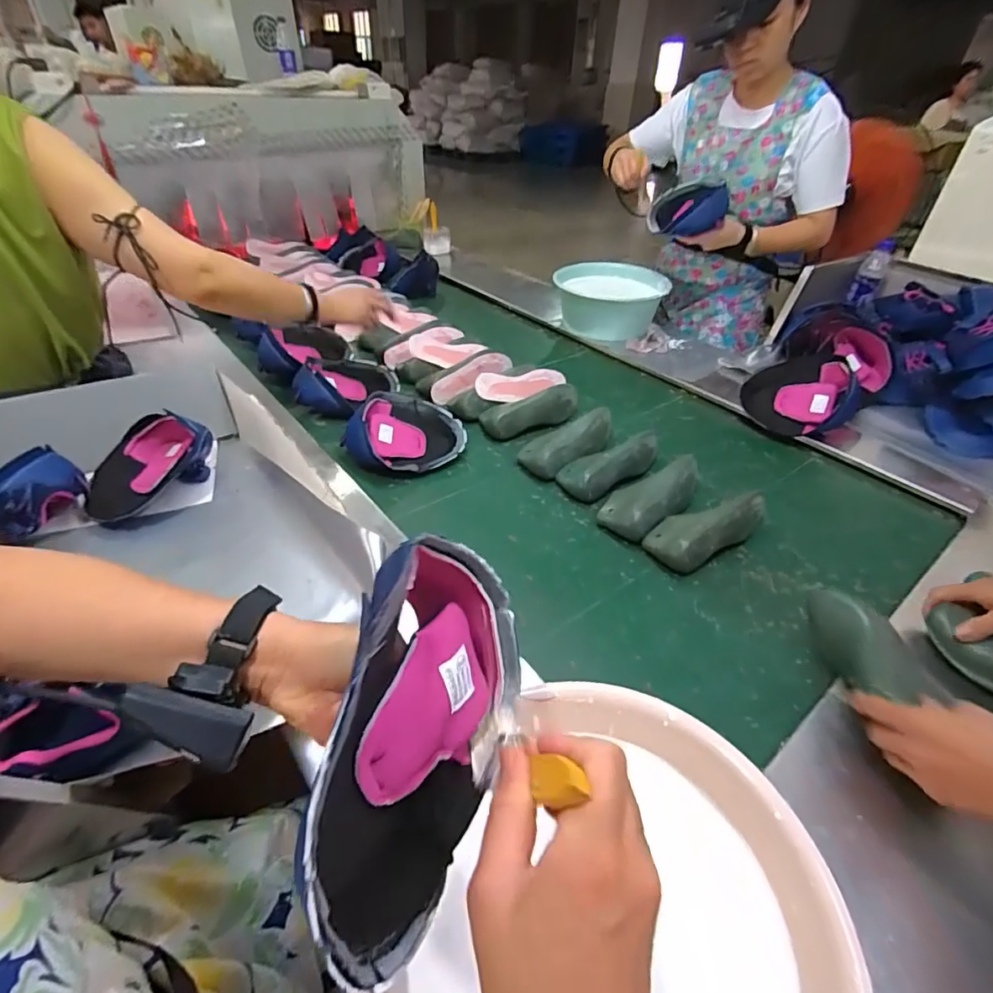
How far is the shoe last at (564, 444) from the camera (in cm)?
98.3
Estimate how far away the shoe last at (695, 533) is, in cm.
81.0
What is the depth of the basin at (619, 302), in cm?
148.1
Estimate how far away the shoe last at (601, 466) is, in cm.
93.9
